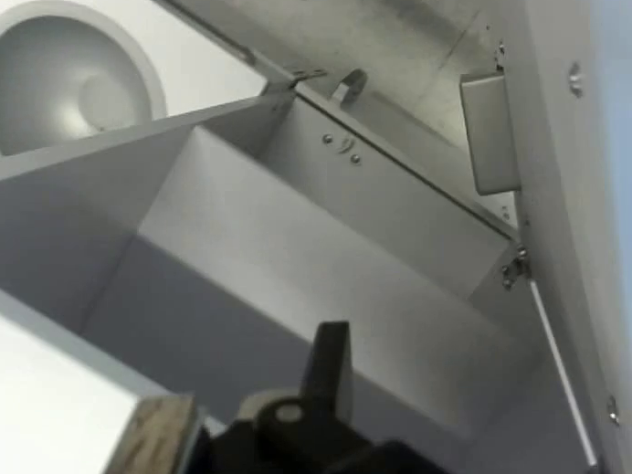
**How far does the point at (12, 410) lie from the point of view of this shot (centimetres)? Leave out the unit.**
18.2

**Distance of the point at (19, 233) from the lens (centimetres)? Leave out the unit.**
25.6

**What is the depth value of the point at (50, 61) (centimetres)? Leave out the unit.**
58.0

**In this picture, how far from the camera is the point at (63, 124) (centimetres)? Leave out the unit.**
59.8

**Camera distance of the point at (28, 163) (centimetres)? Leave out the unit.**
24.7

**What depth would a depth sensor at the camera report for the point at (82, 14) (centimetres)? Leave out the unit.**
54.6

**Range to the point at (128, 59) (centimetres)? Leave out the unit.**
55.8

